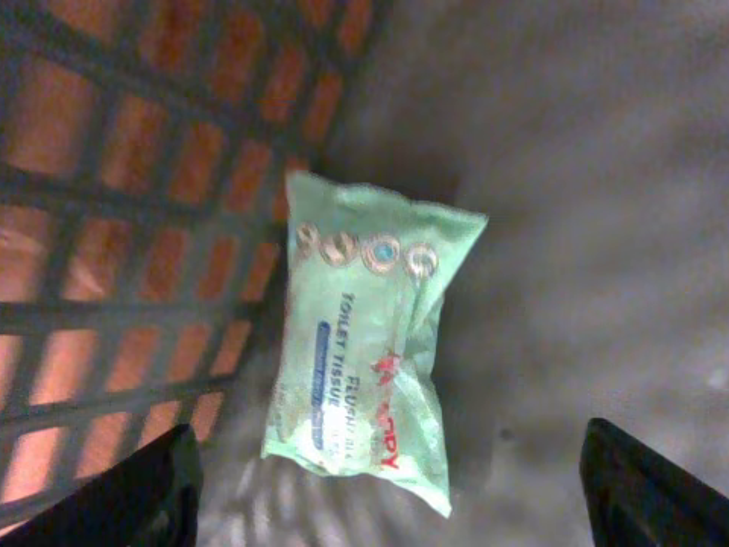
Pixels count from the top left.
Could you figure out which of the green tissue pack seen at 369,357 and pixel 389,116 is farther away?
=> pixel 389,116
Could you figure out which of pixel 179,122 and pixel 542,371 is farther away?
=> pixel 542,371
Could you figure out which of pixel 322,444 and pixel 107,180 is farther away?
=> pixel 322,444
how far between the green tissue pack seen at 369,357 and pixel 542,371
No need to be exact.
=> 7 centimeters
